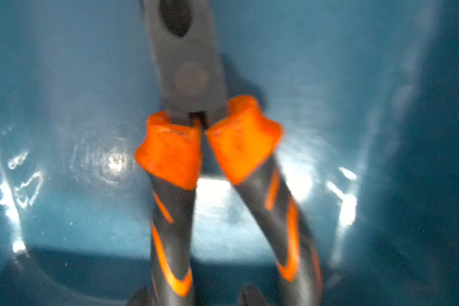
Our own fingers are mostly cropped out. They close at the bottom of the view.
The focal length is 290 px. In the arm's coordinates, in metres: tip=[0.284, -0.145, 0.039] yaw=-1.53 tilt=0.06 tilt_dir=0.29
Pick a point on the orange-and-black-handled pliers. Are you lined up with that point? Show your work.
Orange-and-black-handled pliers: at (243, 136)
Where the gripper would land: (189, 287)
Error right in the picture ≈ 0.015 m
Error up in the picture ≈ 0.053 m
Picture right, in the arm's axes = (cos(yaw), sin(yaw)) = (cos(-1.53), sin(-1.53)) = (0.041, -0.999)
Picture up, in the arm's axes = (-sin(yaw), cos(yaw)) = (0.999, 0.041)
Move = error right × picture right + error up × picture up = 0.015 × (0.041, -0.999) + 0.053 × (0.999, 0.041) = (0.054, -0.013) m
Goal = tip + move = (0.284, -0.145) + (0.054, -0.013) = (0.338, -0.158) m
Length of the move = √(0.054² + (-0.013)²) = 0.056 m
Lined up (within 0.02 m)? 0.056 ≥ 0.02, so no
